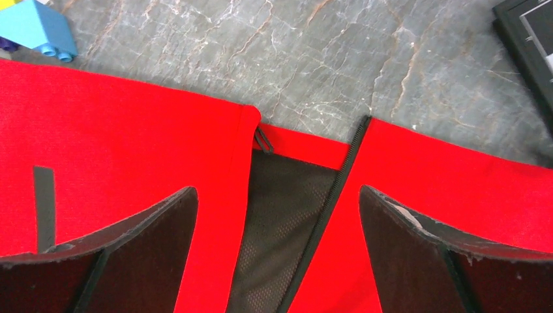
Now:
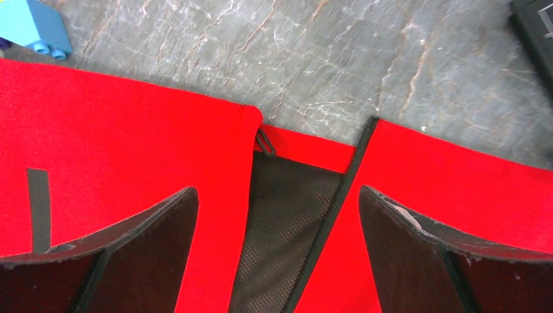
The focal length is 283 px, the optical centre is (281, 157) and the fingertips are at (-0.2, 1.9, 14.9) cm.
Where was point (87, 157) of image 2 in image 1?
[91, 156]
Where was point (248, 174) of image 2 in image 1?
[247, 172]
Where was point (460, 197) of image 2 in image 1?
[449, 191]
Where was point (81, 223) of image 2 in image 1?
[84, 221]
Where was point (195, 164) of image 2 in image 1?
[196, 161]
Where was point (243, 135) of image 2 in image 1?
[242, 134]
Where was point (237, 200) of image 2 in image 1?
[236, 195]
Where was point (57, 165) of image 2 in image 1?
[62, 163]
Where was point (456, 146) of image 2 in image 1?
[446, 143]
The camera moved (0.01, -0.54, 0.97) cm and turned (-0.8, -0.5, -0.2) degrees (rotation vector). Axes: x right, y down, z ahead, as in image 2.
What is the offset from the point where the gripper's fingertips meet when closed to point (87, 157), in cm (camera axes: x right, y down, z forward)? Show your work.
Match in image 1: (91, 156)
Lens distortion: small
Corrected for the turn = (91, 156) rotated by (0.8, 0.5, 0.2) degrees = (95, 151)
Parallax in x = 95 - 87 = 8 px, too small to triangulate
Depth by eye ≈ 23.1 cm
Right of the camera ≈ -16.0 cm
Down from the camera ≈ 0.0 cm
Offset = (right, down, depth) - fingertips = (-16.0, 0.0, 23.1) - (-0.2, 1.9, 14.9) = (-15.8, -1.9, 8.2) cm
Between the fingers? no
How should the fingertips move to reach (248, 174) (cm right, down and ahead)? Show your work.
Match in image 1: (247, 172)
Lens distortion: small
Corrected for the turn = (247, 172) rotated by (0.8, 0.5, 0.2) degrees = (249, 168)
Parallax in y = 168 - 174 = -6 px, too small to triangulate
Depth by eye ≈ 20.9 cm
Right of the camera = (x - centre x) × depth / focal length = (248 - 281) × 20.9 / 283 = -2.4 cm
Down from the camera = (y - centre y) × depth / focal length = (174 - 157) × 20.9 / 283 = 1.3 cm
Offset = (right, down, depth) - fingertips = (-2.4, 1.3, 20.9) - (-0.2, 1.9, 14.9) = (-2.2, -0.6, 6.0) cm
Between the fingers? no
